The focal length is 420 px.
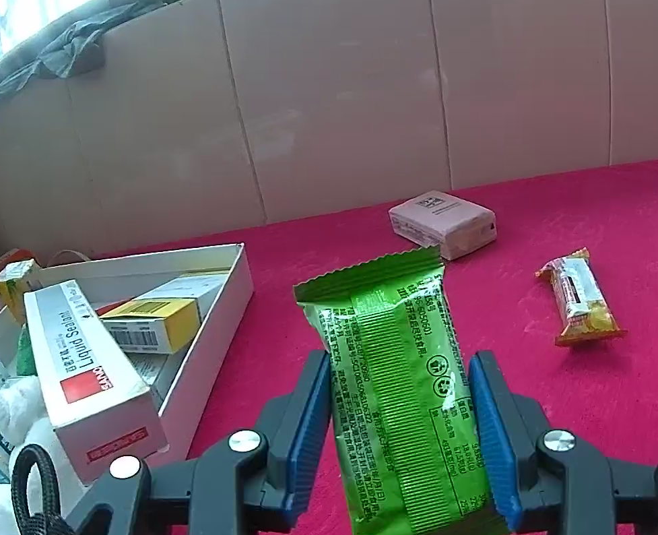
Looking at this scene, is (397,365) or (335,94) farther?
(335,94)

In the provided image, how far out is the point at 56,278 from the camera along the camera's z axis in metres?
0.346

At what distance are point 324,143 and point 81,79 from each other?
27.9 cm

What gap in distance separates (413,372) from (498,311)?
146mm

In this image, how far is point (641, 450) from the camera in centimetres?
12.6

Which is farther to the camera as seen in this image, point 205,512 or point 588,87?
point 588,87

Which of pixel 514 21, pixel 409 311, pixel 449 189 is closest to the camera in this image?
pixel 409 311

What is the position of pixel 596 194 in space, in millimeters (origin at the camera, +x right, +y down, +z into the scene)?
(248, -68, 325)

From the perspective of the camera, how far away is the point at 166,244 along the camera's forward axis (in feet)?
1.439

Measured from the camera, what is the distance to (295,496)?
7.3 centimetres

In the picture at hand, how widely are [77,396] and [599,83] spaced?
0.484 meters

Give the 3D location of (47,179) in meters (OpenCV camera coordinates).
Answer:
(-0.345, -0.098, 0.407)

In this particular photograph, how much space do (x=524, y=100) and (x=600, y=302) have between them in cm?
25.5

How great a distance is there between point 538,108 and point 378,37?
0.173 meters

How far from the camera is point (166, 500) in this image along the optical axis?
0.069m

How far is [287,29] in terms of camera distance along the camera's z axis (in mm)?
331

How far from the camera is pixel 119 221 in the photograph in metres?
0.431

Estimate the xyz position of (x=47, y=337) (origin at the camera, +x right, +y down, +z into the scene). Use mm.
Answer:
(-141, 35, 168)

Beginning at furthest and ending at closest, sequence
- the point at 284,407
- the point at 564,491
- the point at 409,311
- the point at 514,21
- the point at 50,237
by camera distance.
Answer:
1. the point at 50,237
2. the point at 514,21
3. the point at 409,311
4. the point at 284,407
5. the point at 564,491

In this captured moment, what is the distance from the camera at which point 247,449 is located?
0.078 metres

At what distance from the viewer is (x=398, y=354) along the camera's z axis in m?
0.110

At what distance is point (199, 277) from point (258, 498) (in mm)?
236

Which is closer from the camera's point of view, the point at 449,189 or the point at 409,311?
the point at 409,311
